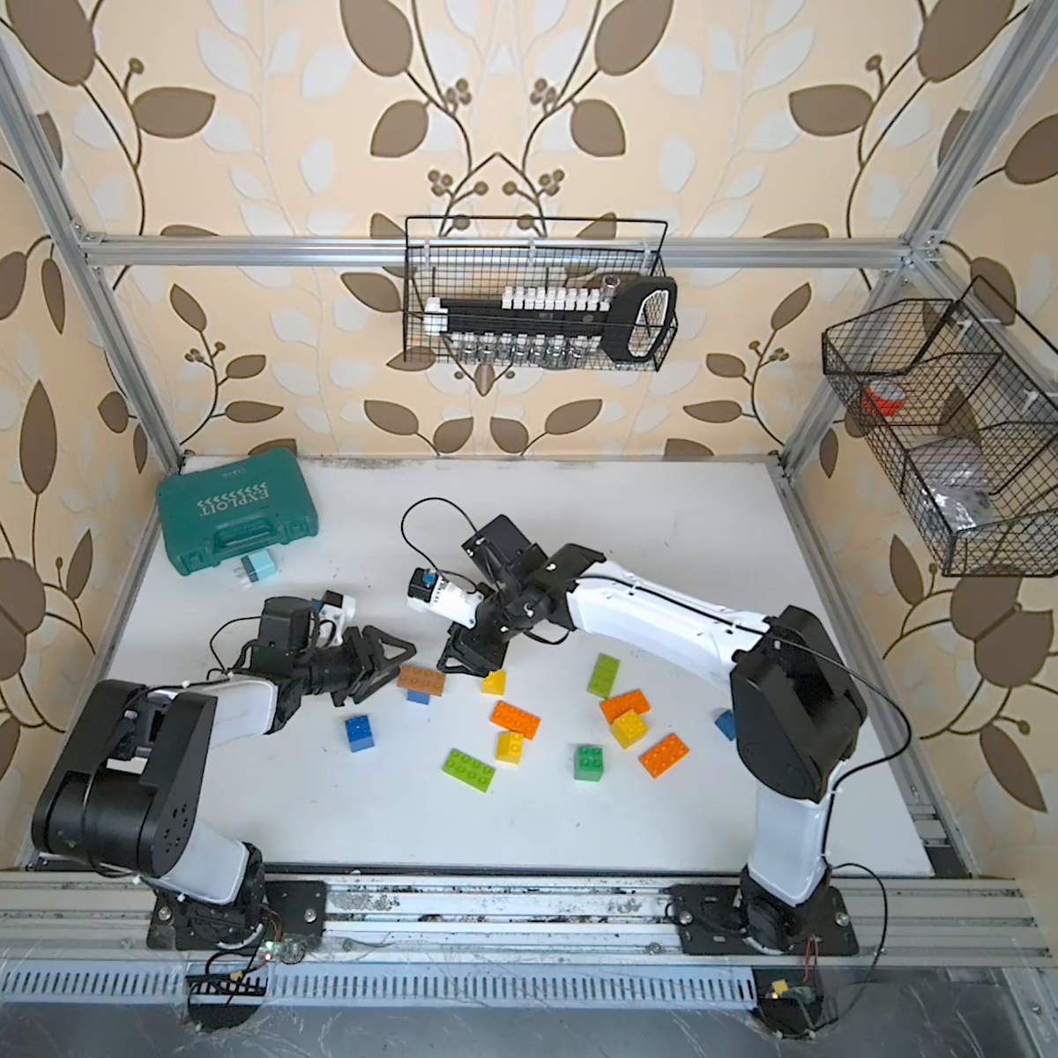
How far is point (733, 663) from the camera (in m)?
0.507
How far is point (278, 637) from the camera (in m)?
0.745
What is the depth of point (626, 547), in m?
1.100
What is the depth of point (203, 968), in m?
0.728
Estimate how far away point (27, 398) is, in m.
0.854
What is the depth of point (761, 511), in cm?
116.5
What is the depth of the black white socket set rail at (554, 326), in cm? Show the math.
Actual span ≈ 11.0 cm
Endpoints: (551, 286), (556, 366)
Span in the image = √((556 − 551)² + (366 − 286)²) = 80 px
Focal length ≈ 650 px
Distance from the camera = focal length × actual span / span in the image = 650 × 11.0 / 80 = 89.4 cm
